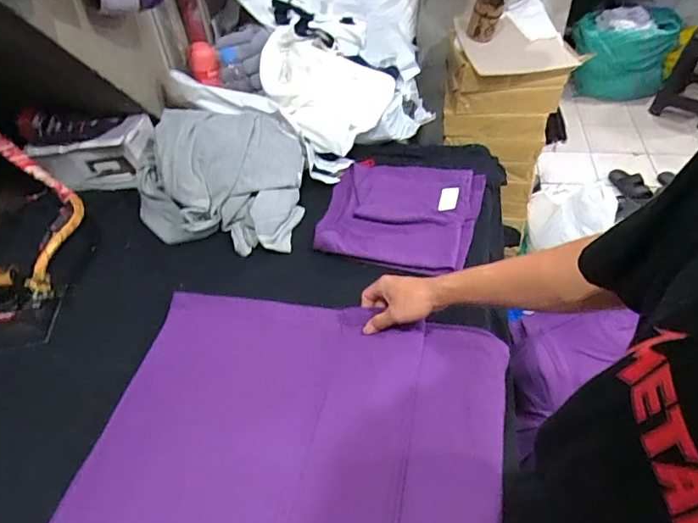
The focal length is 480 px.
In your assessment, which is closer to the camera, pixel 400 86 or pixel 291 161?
pixel 291 161

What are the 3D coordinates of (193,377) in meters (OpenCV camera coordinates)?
(-0.224, 0.168, 0.691)

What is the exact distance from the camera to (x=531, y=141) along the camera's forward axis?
1.50 metres

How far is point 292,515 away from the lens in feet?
1.86

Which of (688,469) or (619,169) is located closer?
(688,469)

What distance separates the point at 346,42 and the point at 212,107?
1.172 ft

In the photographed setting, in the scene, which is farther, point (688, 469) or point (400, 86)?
point (400, 86)

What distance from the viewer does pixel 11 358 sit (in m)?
0.78

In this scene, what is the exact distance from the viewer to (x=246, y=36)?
3.518ft

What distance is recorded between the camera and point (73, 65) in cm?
82.7

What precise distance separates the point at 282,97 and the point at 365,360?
0.61 meters

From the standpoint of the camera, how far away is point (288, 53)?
3.352ft

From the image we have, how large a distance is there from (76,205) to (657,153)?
2.63 m

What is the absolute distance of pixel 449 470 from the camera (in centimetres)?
58.5

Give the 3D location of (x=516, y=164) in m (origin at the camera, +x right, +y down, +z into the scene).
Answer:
(0.540, -0.310, 1.534)

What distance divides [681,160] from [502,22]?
1623 mm

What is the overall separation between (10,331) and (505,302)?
76.8cm

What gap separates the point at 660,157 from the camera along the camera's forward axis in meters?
2.42

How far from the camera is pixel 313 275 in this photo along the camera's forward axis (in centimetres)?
85.1

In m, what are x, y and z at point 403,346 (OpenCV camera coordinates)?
(0.079, 0.124, 0.697)

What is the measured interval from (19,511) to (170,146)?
652 mm

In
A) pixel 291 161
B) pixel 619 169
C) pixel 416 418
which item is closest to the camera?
pixel 416 418

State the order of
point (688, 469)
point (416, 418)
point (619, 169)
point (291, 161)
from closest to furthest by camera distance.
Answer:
point (688, 469) → point (416, 418) → point (291, 161) → point (619, 169)
